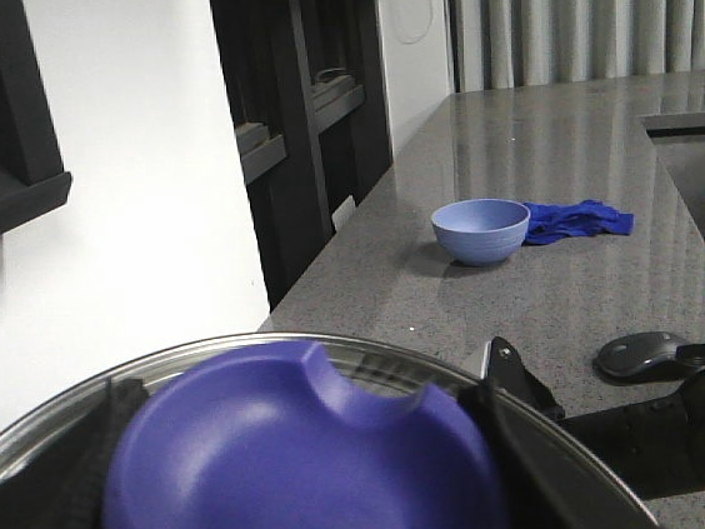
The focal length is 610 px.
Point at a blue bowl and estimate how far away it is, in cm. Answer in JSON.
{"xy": [498, 223], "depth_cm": 98.9}
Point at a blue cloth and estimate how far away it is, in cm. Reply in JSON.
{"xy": [586, 219], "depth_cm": 100.8}
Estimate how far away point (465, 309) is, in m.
0.84
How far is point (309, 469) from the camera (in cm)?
9.0
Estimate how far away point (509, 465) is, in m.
0.09
